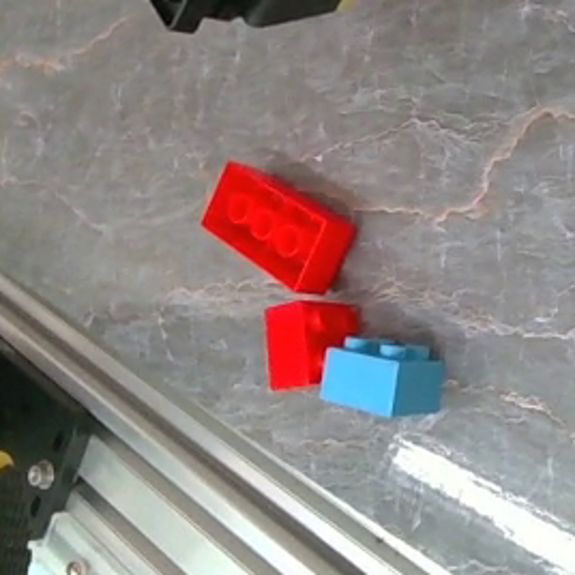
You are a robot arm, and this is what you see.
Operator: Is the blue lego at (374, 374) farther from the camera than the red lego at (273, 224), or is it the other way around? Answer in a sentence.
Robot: The farther one is the red lego.
